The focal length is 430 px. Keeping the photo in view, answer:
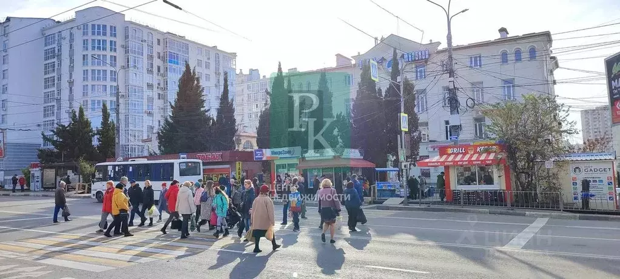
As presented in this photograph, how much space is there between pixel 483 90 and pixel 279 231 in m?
32.9

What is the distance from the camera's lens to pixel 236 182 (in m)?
14.4

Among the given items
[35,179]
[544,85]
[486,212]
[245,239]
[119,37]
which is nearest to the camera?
[245,239]

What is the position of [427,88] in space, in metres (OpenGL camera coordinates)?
(11.88, 5.13, -43.06)

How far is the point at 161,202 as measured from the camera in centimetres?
1529

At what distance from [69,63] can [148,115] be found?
48.4 ft

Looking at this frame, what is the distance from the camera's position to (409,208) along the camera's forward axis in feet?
68.6

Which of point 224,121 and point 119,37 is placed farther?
point 119,37

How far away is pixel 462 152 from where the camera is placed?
2302 cm

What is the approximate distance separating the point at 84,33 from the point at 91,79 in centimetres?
725

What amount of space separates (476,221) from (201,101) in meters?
38.1

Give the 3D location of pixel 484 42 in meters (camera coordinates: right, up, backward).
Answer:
(16.30, 9.10, -39.75)

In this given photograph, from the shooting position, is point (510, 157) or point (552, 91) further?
point (552, 91)

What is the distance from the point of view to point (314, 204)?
78.9 ft

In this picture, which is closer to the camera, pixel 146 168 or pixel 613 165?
pixel 613 165

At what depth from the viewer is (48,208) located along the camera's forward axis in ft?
75.5

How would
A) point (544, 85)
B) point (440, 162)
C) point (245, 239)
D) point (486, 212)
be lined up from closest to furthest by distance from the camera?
1. point (245, 239)
2. point (486, 212)
3. point (440, 162)
4. point (544, 85)

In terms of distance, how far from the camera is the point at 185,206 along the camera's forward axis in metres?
11.6

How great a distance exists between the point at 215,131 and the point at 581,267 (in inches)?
1682

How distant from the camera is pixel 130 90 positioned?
6975cm

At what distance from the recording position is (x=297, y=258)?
8758mm

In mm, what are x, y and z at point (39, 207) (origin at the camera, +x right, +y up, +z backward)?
(-14920, -3768, -23484)

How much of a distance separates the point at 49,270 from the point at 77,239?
14.1 ft
